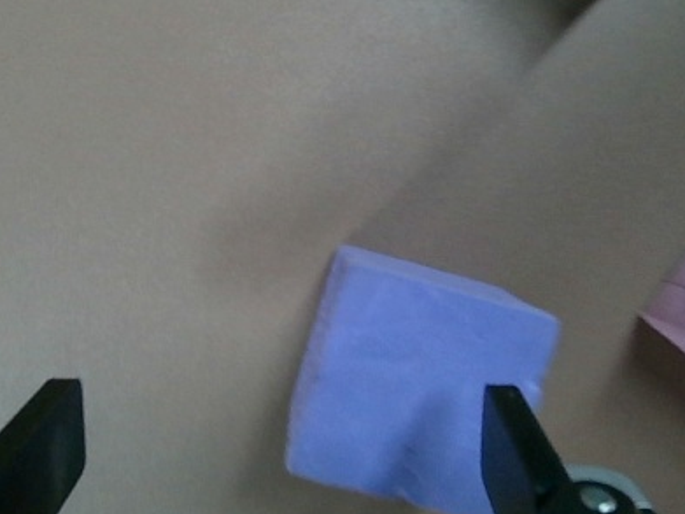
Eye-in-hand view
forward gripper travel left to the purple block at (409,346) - 2 centimetres
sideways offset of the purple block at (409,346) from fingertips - 3 centimetres right
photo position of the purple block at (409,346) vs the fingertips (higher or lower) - higher
